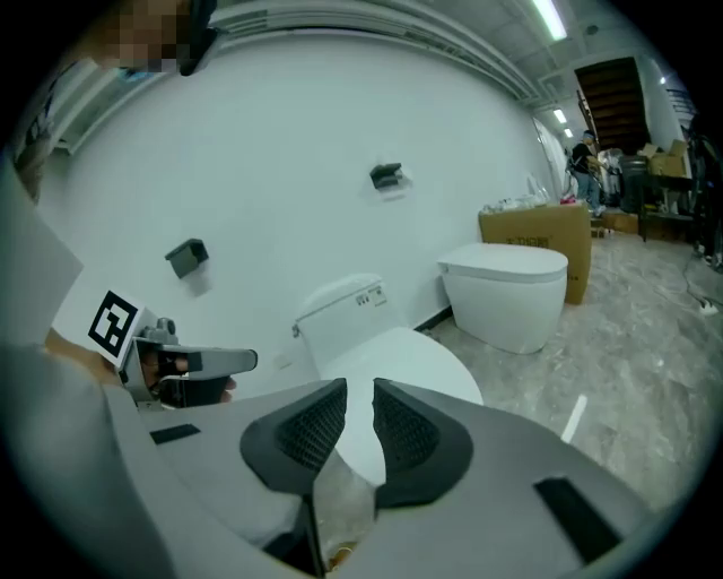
In the depth comparison of pixel <444, 196> and pixel <334, 269>, the closer one is pixel <334, 269>.
With pixel <227, 259> set to zero depth, pixel <485, 208> sits at 49.8 centimeters.
Out of pixel <249, 160> and pixel <372, 344>, closest to the camera is pixel <372, 344>.
